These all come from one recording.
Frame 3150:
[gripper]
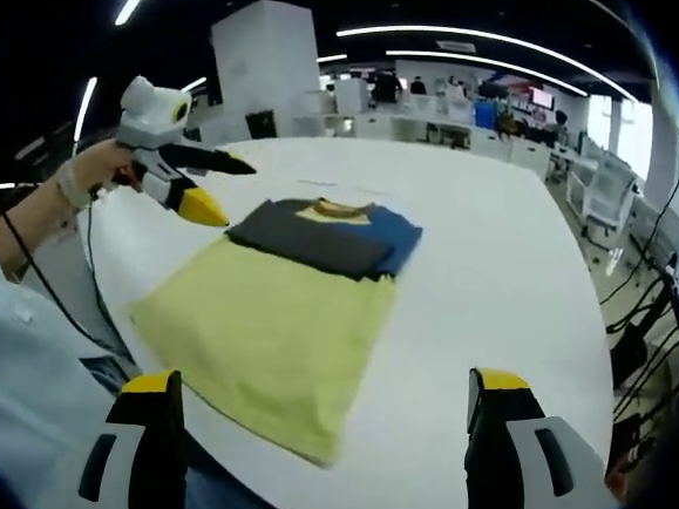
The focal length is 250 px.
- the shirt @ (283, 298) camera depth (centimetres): 31.2
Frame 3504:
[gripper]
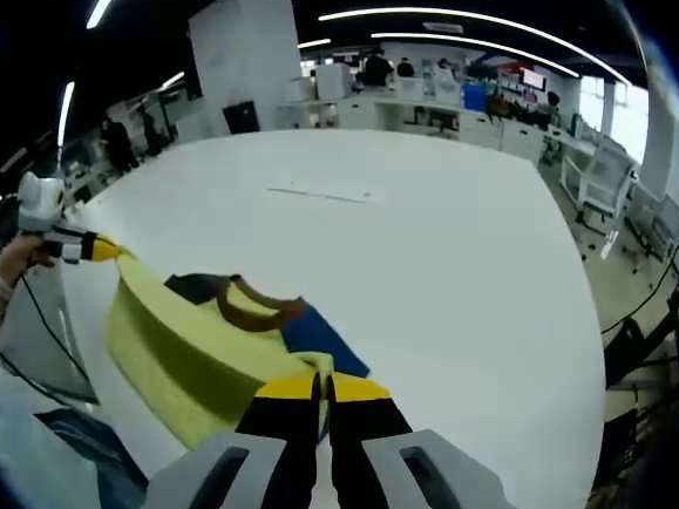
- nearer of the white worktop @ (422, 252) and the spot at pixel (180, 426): spot at pixel (180, 426)
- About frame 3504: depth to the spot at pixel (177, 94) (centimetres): 399.1
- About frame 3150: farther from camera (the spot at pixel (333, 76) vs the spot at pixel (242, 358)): spot at pixel (333, 76)
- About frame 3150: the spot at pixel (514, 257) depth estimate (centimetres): 35.0
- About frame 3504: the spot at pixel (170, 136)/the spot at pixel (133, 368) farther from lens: spot at pixel (170, 136)
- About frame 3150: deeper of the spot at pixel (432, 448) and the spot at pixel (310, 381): spot at pixel (310, 381)
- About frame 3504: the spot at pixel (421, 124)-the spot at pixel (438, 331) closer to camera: spot at pixel (438, 331)
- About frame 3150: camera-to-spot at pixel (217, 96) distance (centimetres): 280.2
